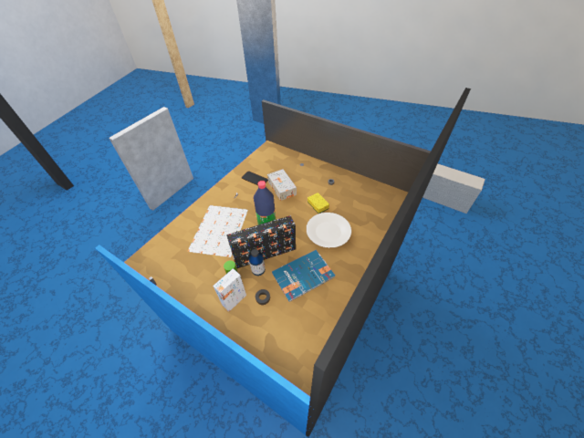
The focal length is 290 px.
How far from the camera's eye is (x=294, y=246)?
1.331 meters

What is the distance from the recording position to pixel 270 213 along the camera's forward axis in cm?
128.2

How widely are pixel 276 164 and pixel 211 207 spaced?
480 millimetres

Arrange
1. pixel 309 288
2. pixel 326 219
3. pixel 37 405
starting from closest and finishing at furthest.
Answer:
pixel 309 288 < pixel 326 219 < pixel 37 405

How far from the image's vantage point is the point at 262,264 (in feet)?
4.007

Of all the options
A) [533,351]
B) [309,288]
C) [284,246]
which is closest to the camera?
[309,288]

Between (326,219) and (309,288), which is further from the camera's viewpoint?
(326,219)

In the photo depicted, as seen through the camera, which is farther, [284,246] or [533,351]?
[533,351]

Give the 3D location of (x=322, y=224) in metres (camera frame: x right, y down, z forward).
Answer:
(0.151, 0.029, 1.441)

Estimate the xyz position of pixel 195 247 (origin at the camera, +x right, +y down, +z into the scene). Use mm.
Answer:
(-454, 136, 1374)

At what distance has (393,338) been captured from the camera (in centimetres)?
183.2

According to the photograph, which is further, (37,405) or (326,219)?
(37,405)

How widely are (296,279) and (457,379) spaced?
123.0cm

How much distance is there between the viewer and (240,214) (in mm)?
1503

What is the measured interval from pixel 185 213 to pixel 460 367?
180.1cm

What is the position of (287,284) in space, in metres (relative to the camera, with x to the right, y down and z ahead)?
(-0.017, 0.274, 1.223)

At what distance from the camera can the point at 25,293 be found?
210.2cm

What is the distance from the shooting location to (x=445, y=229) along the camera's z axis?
2388mm

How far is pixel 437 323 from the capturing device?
1889mm

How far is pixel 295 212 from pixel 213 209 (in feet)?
1.406

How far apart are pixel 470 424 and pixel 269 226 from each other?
1.512 meters

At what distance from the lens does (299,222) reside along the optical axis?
4.796 ft

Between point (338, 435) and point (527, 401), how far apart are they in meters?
1.059
